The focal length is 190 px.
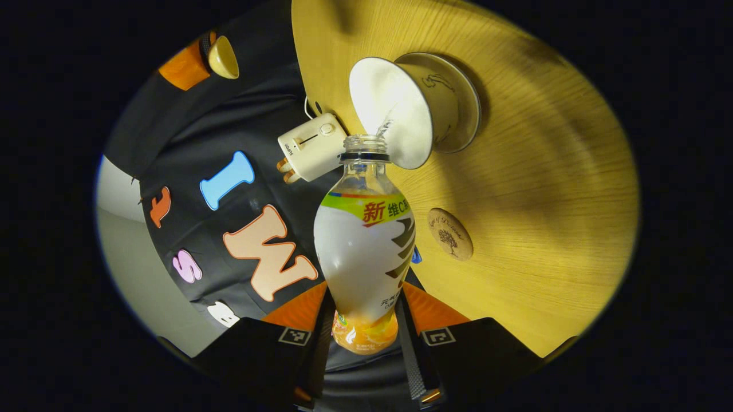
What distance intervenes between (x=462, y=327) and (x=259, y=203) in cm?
76.8

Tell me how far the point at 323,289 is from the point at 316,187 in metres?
0.599

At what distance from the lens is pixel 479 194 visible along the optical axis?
5.32 inches

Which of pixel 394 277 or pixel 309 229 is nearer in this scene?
pixel 394 277

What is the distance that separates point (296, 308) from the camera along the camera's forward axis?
0.090 m

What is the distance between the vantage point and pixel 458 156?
13.3 cm

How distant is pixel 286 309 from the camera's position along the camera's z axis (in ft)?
0.286

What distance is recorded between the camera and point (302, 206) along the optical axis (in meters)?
0.671

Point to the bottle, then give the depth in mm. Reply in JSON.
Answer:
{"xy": [364, 252], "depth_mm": 82}

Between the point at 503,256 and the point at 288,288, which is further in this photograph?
the point at 288,288

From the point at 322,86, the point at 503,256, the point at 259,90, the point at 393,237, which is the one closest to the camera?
the point at 393,237

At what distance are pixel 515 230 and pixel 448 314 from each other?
0.093m

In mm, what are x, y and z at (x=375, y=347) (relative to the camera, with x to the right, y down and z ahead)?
(7, 130, 110)

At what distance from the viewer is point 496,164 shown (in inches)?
3.91

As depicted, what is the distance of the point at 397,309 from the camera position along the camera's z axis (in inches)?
4.16

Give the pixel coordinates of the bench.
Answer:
[533,189]

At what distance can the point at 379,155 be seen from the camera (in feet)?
0.299

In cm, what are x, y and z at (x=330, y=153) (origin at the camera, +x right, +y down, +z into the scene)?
(-8.3, -14.5, 39.8)

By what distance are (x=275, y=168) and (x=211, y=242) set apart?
529 millimetres
